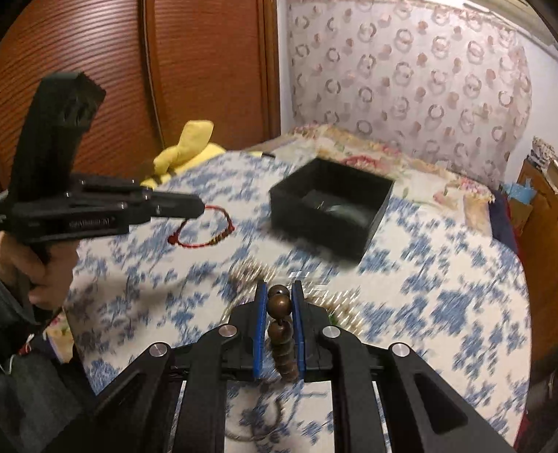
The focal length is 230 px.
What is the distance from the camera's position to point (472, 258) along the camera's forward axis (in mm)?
236

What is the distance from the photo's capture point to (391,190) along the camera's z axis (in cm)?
26.8

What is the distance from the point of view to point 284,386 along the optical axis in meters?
0.152

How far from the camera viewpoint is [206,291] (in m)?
0.229

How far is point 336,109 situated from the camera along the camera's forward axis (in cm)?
192.2

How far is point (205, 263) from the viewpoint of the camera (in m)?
0.260

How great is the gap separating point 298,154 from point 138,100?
2.629 ft

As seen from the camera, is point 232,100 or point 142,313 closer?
point 142,313

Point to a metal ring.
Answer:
(258,425)

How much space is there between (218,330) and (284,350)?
0.184 feet

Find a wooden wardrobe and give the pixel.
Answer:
(115,77)

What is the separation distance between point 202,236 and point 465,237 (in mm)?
402

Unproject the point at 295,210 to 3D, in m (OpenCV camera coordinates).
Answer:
(0.020, -0.019, 0.263)

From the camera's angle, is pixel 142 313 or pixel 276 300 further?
pixel 142 313

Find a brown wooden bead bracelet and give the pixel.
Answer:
[279, 303]

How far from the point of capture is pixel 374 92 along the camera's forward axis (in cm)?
161.4

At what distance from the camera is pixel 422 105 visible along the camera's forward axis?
1.418 meters

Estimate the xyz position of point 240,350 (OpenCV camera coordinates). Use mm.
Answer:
(-14, 44, 71)

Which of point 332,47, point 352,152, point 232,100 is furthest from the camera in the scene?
point 332,47
